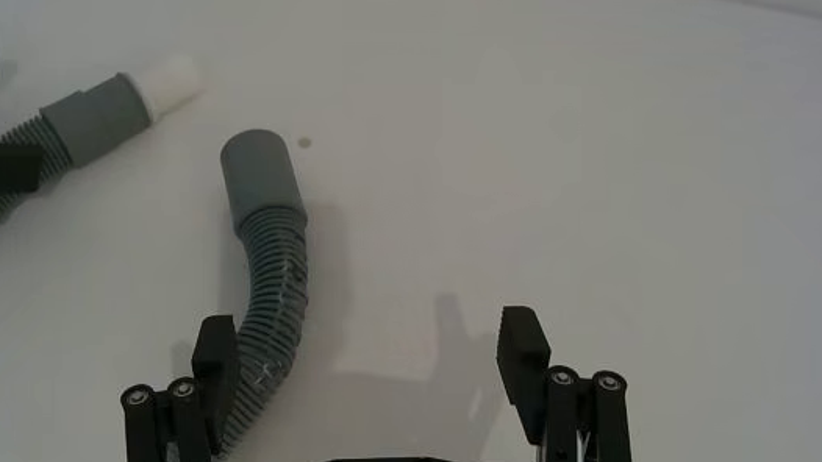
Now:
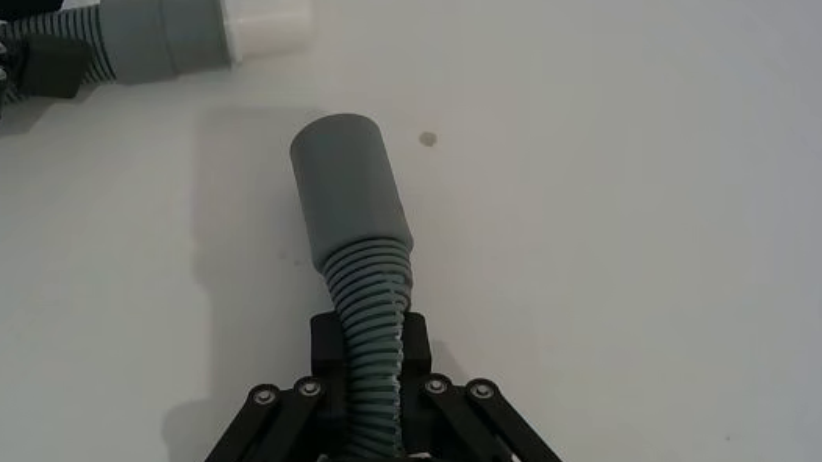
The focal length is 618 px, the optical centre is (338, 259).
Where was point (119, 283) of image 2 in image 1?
[74, 277]
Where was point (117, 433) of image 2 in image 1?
[76, 377]
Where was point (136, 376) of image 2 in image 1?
[88, 338]
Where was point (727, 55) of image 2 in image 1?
[492, 79]
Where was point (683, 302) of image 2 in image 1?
[465, 248]
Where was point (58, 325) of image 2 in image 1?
[33, 310]
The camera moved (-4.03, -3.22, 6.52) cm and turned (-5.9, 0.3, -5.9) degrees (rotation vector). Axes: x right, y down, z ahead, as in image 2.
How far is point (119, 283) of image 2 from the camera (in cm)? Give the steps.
Same point in image 1: (74, 277)
Lens distortion: small
With the camera's turn undone = (74, 277) rotated by (5.9, -0.3, 5.9) degrees = (72, 186)
Shift in y = 186 - 283 = -97 px
Pixels from centre = 186 - 259 = -73 px
Depth = (focal length × move down - pixels from centre × move ahead) / shift = (618 × (-3.22) - (-73) × 6.52) / (-97) = (-1989.96 - (-475.96)) / (-97) = -1514 / (-97) = 15.6 cm
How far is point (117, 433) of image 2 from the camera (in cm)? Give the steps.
Same point in image 1: (76, 377)
Lens distortion: small
With the camera's turn undone = (76, 377) rotated by (5.9, -0.3, 5.9) degrees = (68, 285)
Shift in y = 285 - 433 = -148 px
Pixels from centre = 285 - 259 = 26 px
Depth = (focal length × move down - pixels from centre × move ahead) / shift = (618 × (-3.22) - 26 × 6.52) / (-148) = (-1989.96 - 169.52) / (-148) = -2159.48 / (-148) = 14.6 cm
